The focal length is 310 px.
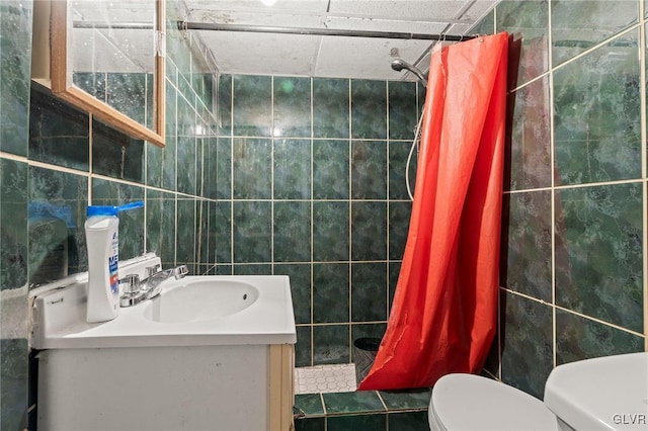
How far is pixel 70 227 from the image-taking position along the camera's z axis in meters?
0.68

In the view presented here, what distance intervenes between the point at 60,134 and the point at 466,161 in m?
1.27

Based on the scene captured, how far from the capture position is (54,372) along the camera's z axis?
1.86 ft

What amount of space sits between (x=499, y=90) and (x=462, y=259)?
28.8 inches

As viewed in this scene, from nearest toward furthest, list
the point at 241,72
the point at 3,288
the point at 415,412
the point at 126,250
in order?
the point at 3,288, the point at 126,250, the point at 415,412, the point at 241,72

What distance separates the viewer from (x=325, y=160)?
200 centimetres

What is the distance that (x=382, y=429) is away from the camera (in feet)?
3.95

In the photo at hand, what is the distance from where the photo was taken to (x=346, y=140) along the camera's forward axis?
6.62 feet

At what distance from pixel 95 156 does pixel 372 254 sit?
160 cm

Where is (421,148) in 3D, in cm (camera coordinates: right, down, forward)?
(42, -29, 133)

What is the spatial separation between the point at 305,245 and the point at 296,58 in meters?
1.12

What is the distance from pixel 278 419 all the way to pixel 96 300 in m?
0.45

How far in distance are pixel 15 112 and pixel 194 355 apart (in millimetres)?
492

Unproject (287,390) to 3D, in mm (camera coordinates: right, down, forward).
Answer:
(-69, 327, 583)

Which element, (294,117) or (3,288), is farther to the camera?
(294,117)

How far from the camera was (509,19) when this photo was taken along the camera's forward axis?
130 centimetres

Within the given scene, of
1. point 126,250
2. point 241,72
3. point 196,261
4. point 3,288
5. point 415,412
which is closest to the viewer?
point 3,288

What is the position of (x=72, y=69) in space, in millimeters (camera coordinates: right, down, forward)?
(-493, -287, 610)

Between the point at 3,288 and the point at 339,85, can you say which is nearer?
the point at 3,288

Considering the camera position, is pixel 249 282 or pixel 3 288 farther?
pixel 249 282

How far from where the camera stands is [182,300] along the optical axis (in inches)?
39.6

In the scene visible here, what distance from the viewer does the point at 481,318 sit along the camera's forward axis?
1.30 metres

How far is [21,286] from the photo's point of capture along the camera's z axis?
1.66 feet
